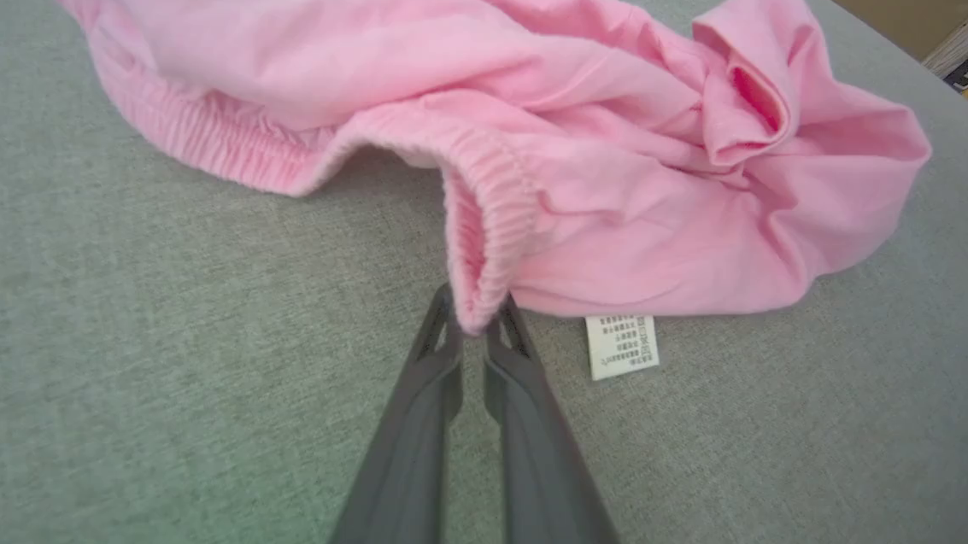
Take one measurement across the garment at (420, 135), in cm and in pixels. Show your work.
Actual size ≈ 26.9 cm
Opposite edges: (114, 104), (911, 186)
Size in the image = √((911 − 114)² + (186 − 104)²) = 801 px
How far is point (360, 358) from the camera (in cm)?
11.8
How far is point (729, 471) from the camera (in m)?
0.131
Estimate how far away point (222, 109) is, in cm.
12.6
